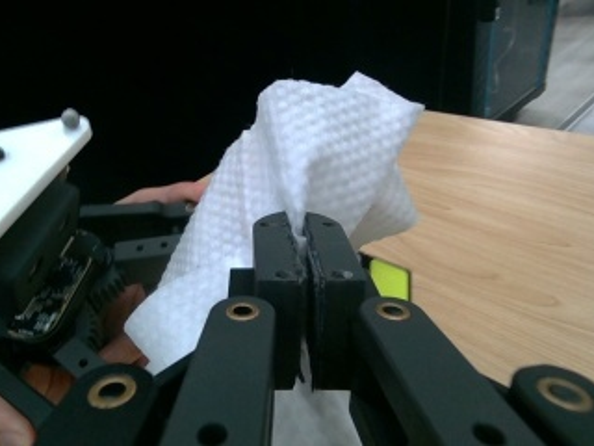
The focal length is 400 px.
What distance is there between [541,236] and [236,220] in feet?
1.043

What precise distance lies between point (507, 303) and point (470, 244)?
6.7cm

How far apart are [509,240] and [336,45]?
4.029ft

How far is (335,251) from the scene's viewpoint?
85mm

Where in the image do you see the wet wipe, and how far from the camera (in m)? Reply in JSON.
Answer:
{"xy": [314, 168], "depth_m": 0.108}

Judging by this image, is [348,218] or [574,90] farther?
[574,90]

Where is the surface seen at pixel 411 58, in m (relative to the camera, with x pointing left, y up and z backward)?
(-0.368, 0.535, -1.347)

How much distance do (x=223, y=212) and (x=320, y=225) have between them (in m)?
0.037

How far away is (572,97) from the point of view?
6.165 ft

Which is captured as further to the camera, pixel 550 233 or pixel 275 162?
pixel 550 233

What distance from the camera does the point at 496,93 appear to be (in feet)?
5.202

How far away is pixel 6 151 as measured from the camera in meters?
0.112

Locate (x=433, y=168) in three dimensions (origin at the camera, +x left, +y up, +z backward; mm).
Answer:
(-150, 61, -462)

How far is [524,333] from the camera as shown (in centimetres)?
28.2

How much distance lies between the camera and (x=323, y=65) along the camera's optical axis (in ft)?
4.364

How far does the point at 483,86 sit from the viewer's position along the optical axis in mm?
1423

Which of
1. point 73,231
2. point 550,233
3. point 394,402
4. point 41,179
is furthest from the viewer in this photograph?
point 550,233

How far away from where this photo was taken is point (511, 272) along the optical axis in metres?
0.326
